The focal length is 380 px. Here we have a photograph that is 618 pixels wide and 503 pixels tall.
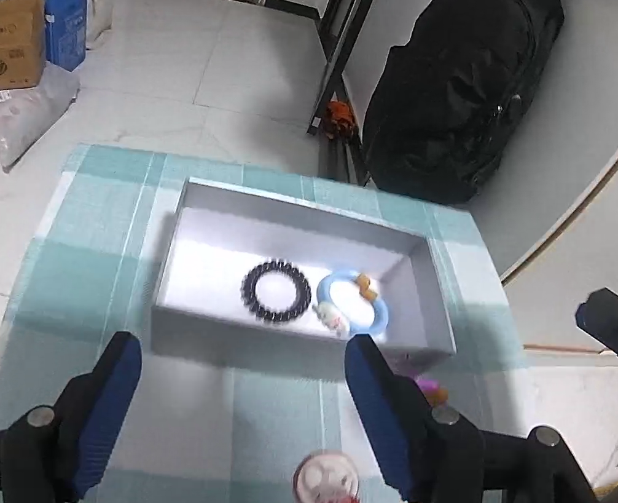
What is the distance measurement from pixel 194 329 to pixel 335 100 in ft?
4.014

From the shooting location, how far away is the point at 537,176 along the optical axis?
47.8 cm

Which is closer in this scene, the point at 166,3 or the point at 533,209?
the point at 533,209

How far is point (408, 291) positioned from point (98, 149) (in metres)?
0.293

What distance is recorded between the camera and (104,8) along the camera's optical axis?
42.71 inches

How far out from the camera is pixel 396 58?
62.1 centimetres

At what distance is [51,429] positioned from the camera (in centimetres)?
5.8

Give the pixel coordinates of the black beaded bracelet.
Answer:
[276, 292]

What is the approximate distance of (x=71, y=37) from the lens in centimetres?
91.2

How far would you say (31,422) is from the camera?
0.189 feet

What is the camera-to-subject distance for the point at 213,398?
8.29 inches

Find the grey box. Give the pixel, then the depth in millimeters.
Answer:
(433,287), 256 millimeters

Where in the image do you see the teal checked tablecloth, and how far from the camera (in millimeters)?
(70, 297), 209 millimeters

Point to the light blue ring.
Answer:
[355, 306]

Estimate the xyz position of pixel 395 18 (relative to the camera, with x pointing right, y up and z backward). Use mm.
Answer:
(297, 702, -982)

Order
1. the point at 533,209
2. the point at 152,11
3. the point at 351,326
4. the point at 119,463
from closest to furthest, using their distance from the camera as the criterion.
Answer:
1. the point at 119,463
2. the point at 351,326
3. the point at 533,209
4. the point at 152,11

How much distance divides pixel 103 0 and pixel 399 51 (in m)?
1.169

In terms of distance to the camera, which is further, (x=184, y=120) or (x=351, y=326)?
(x=184, y=120)

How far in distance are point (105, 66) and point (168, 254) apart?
1299 mm

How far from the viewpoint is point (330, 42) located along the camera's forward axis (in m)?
1.809

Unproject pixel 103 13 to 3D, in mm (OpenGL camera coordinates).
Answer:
(-763, 951, -1109)
